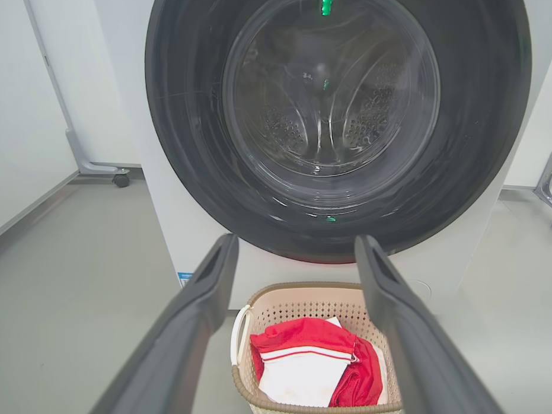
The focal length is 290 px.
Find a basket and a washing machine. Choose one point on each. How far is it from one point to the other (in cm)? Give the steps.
Basket: at (285, 302), depth ≈ 55.9 cm
Washing machine: at (324, 101), depth ≈ 43.3 cm
Gap in the image plane ≈ 34.5 cm
Depth gap = 55.9 − 43.3 = 12.6 cm
Distance = √(gap in the image plane² + depth gap²) = √(34.5² + 12.6²) = 36.7 cm
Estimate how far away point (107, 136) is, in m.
1.100
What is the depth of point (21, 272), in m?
0.745
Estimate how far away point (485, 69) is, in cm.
33.0
